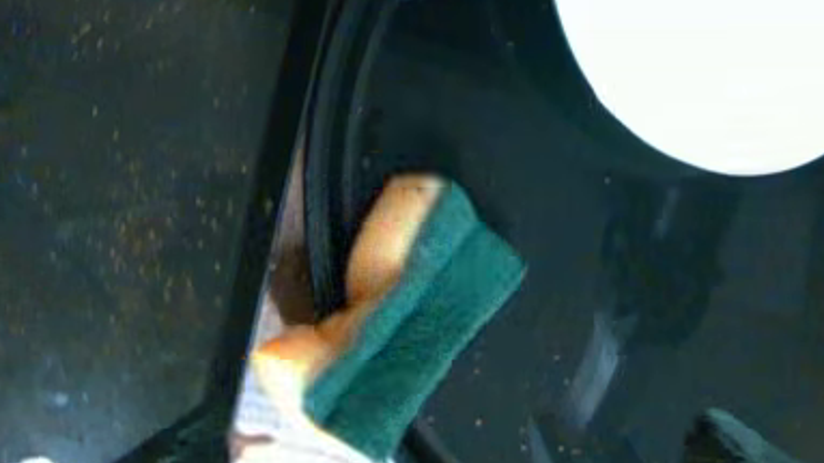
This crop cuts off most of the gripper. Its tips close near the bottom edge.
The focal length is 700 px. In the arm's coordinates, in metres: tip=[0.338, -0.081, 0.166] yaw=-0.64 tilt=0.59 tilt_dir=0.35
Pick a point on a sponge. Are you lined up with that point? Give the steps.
Sponge: at (349, 371)
Spot straight below the gripper: (292, 299)
Offset right in the picture ≈ 0.012 m
Offset up in the picture ≈ -0.018 m
Picture right, in the arm's axes = (cos(yaw), sin(yaw)) = (cos(-0.64), sin(-0.64)) = (0.802, -0.597)
Picture up, in the arm's axes = (-sin(yaw), cos(yaw)) = (0.597, 0.802)
Move = offset right × picture right + offset up × picture up = 0.012 × (0.802, -0.597) + (-0.018) × (0.597, 0.802) = (-0.001, -0.022) m
New position = tip + move = (0.338, -0.081) + (-0.001, -0.022) = (0.337, -0.103) m
Length of the move = √((-0.001)² + (-0.022)²) = 0.022 m
Lined up (within 0.02 m)? 0.022 ≥ 0.02, so no
